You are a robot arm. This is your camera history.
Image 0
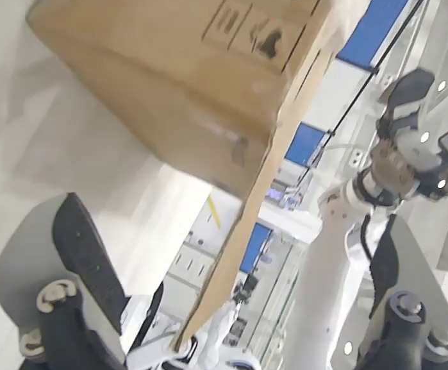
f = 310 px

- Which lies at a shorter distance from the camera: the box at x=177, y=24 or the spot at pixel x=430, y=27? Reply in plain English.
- Of the box at x=177, y=24 and the spot at pixel x=430, y=27, the one in front from the camera's view is the box at x=177, y=24.
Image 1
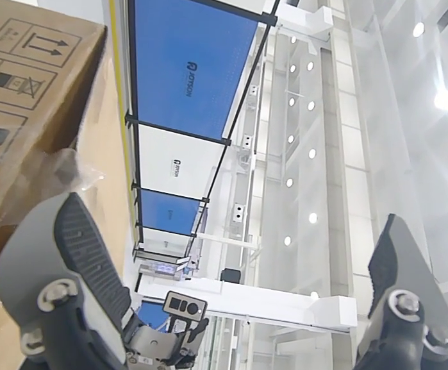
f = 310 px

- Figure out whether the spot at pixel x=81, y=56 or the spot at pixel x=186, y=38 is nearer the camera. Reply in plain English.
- Looking at the spot at pixel x=186, y=38 and the spot at pixel x=81, y=56, the camera sits closer to the spot at pixel x=81, y=56.
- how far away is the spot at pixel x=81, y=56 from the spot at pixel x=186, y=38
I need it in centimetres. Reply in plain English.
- Measured point to point, the spot at pixel x=186, y=38 and the spot at pixel x=81, y=56 are 261.3 centimeters apart.
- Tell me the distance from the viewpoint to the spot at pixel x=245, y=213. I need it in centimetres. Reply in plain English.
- Measured from the camera, the spot at pixel x=245, y=213 is 856.8 centimeters away.
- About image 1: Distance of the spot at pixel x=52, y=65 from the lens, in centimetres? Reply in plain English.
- In camera coordinates, the spot at pixel x=52, y=65 has a depth of 19.4 centimeters.
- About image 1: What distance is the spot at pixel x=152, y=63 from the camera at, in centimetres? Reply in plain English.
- The spot at pixel x=152, y=63 sits 282.2 centimeters from the camera.
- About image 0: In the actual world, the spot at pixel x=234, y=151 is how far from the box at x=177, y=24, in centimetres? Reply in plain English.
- The distance separating the spot at pixel x=234, y=151 and the box at x=177, y=24 is roughly 8.6 centimeters.
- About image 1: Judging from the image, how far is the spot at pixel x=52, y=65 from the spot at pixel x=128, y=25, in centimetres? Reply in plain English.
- Taking depth into account, the spot at pixel x=52, y=65 and the spot at pixel x=128, y=25 are 273.8 centimeters apart.
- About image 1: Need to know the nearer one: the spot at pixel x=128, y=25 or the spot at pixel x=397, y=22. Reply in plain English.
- Of the spot at pixel x=397, y=22 and the spot at pixel x=128, y=25, the one nearer the lens is the spot at pixel x=128, y=25.
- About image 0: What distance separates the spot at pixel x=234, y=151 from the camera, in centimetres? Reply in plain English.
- The image puts the spot at pixel x=234, y=151 at a depth of 21.8 centimeters.
